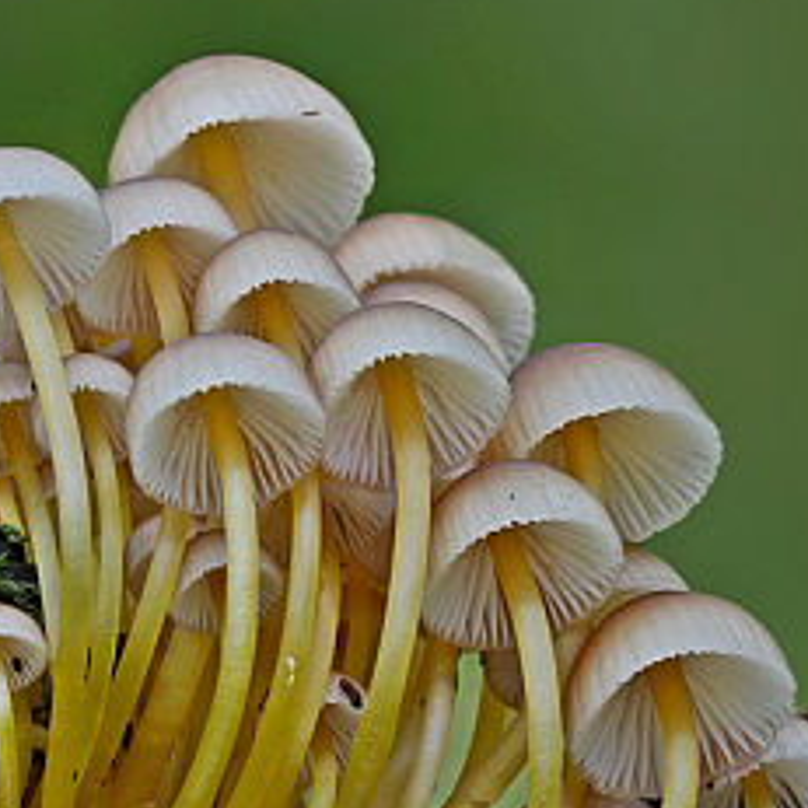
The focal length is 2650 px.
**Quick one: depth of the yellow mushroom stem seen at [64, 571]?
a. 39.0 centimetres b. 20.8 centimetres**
b. 20.8 centimetres

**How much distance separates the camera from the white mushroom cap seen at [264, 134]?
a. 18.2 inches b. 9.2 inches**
b. 9.2 inches

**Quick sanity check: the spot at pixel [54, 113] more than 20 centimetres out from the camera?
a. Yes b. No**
a. Yes

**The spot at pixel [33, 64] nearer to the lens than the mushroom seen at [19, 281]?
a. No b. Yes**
a. No

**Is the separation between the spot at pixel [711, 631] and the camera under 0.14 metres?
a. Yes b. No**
b. No

